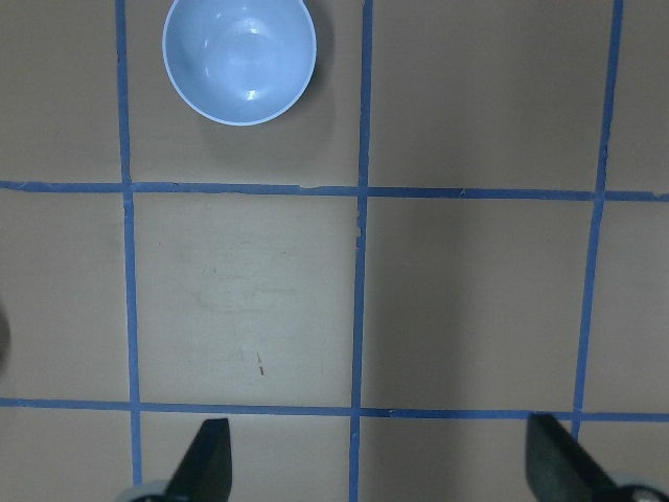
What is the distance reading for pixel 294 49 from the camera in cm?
45.7

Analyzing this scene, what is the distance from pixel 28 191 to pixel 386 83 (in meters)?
0.384

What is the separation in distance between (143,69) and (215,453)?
0.455 meters

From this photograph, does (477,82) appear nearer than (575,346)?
Yes

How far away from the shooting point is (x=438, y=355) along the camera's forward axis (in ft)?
1.709

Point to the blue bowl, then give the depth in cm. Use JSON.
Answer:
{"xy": [238, 58], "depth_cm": 47.2}

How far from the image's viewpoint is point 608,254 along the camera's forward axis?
0.504 metres

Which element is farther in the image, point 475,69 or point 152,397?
point 152,397

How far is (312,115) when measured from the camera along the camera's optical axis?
1.599 feet

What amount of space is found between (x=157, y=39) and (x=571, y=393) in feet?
1.860

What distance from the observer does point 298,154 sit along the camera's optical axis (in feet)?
1.618

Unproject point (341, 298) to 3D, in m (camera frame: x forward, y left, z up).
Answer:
(0.514, -0.004, -0.048)

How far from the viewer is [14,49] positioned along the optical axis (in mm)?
482

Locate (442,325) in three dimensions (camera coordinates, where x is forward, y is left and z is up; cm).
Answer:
(51.7, -11.2, -7.8)

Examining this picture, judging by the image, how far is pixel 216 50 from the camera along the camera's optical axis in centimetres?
46.8

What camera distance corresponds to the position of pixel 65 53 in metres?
0.482

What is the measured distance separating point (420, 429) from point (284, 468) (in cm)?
15.7
